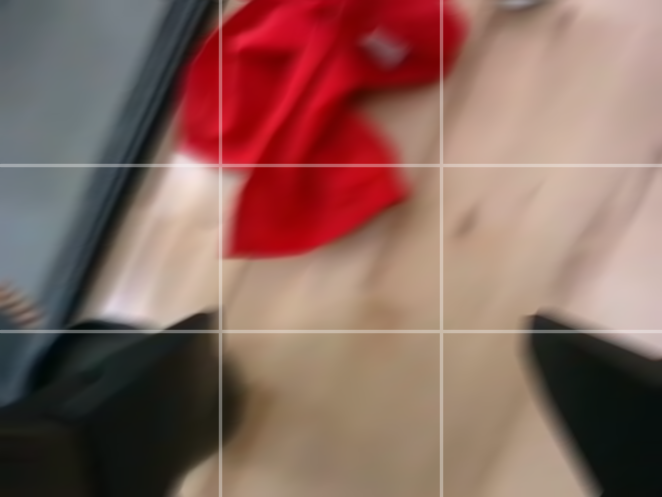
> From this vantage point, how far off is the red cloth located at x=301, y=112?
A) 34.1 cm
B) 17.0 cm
A) 34.1 cm
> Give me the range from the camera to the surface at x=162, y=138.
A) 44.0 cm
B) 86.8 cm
A) 44.0 cm
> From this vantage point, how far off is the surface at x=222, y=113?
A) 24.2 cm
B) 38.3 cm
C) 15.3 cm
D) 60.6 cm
B) 38.3 cm
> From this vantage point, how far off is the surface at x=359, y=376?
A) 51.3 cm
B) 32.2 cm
B) 32.2 cm
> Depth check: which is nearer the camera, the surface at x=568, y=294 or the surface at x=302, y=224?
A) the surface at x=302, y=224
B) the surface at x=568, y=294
B) the surface at x=568, y=294
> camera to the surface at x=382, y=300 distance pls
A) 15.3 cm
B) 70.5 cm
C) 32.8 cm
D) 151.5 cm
C) 32.8 cm
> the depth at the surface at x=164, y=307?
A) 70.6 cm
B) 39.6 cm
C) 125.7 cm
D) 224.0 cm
B) 39.6 cm
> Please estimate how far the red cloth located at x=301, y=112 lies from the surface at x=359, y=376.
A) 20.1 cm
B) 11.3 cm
A) 20.1 cm
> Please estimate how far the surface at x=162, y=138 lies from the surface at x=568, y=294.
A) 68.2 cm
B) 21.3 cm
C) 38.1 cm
C) 38.1 cm
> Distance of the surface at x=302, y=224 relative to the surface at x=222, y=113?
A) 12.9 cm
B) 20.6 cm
A) 12.9 cm
